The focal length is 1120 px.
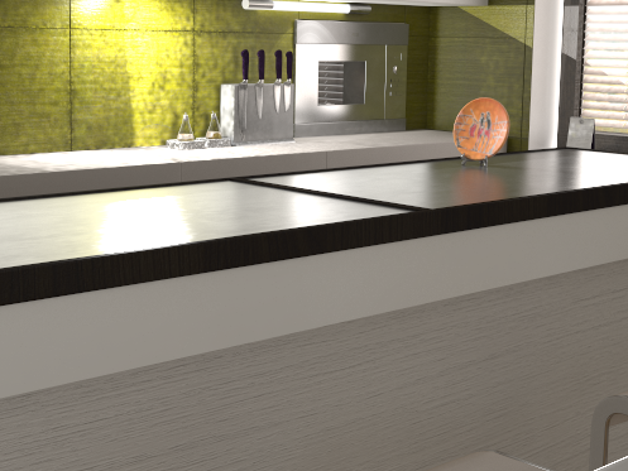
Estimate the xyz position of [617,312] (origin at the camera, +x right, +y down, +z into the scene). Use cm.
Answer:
(88, 22, 327)

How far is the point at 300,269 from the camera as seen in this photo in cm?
207

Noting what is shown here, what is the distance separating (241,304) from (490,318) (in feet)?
3.41

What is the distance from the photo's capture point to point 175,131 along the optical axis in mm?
4076

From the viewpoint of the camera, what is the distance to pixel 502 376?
115 inches

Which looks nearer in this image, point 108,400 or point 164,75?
point 108,400

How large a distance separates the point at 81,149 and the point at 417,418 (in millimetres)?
1689

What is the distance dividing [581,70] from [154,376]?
3039 millimetres

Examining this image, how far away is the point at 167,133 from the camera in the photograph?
4050 mm

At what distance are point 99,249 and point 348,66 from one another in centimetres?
292

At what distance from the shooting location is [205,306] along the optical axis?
193 cm

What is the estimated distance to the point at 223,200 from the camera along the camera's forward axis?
95.4 inches

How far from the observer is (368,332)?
2.53 metres

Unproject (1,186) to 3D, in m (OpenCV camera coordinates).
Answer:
(-0.87, -0.14, 3.12)

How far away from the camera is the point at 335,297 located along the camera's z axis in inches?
84.6

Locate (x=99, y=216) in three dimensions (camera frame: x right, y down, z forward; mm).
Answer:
(-417, -37, 2171)

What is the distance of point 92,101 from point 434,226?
73.2 inches

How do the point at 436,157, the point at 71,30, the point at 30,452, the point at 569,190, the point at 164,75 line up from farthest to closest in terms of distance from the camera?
the point at 436,157, the point at 164,75, the point at 71,30, the point at 569,190, the point at 30,452

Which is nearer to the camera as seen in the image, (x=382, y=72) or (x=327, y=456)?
(x=327, y=456)

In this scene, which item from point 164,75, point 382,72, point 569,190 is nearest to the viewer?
point 569,190

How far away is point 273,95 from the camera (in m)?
4.18

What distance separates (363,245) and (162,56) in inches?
79.9

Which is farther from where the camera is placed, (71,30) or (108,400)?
(71,30)
